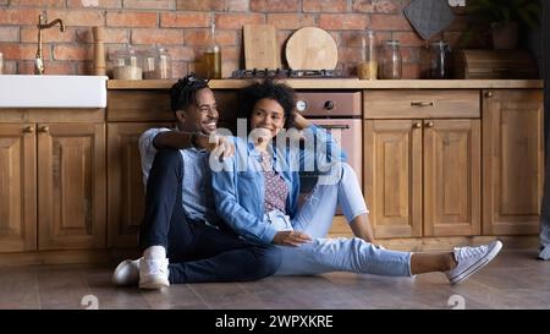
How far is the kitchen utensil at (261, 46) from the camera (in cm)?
486.3
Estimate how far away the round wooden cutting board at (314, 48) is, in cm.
492.6
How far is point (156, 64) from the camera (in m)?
4.672
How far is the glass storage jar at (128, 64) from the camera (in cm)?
459.4
